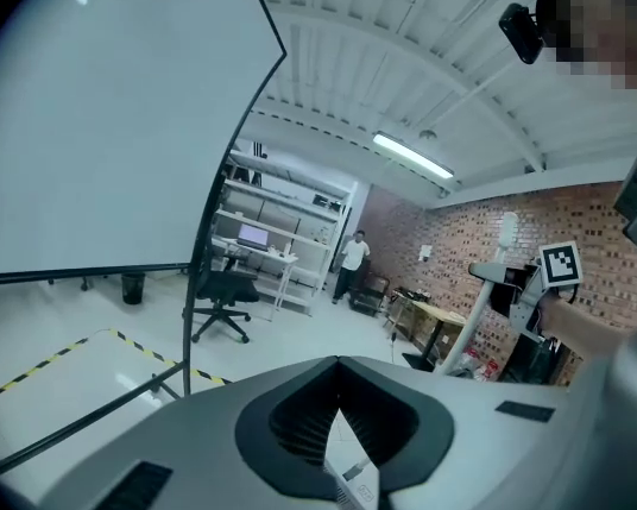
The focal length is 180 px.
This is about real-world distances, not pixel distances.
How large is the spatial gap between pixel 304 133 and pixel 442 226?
298.2 centimetres

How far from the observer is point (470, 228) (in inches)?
84.38

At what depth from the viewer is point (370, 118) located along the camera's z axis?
214.4 cm

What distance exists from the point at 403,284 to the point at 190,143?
3786 mm

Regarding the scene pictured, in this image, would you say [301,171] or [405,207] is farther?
[405,207]

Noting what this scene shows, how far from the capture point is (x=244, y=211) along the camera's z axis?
12.790 ft

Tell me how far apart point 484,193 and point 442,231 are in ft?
3.165

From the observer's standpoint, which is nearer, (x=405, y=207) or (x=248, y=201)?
(x=248, y=201)

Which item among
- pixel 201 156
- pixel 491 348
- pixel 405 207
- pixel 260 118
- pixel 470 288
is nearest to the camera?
pixel 201 156

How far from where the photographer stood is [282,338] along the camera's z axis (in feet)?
5.758

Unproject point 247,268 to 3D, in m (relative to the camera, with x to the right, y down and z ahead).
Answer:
(-1.593, 0.285, 3.945)

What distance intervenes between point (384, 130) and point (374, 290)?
9.398ft

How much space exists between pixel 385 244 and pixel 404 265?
4.638 feet

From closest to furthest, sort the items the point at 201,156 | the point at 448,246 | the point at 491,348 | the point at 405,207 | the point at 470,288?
the point at 201,156 < the point at 491,348 < the point at 470,288 < the point at 448,246 < the point at 405,207

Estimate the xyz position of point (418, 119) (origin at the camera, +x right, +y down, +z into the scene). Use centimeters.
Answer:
(122.9, -175.5, 177.8)

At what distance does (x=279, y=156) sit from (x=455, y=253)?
582.8 centimetres

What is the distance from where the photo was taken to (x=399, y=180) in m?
3.066

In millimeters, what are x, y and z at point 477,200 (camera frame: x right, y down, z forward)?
(2421, -885, 2118)

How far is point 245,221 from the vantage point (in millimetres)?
2353

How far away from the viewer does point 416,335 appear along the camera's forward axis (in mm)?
2527

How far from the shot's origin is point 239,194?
3874 millimetres

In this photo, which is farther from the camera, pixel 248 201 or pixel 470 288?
pixel 248 201

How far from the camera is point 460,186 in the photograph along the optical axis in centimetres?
260.9
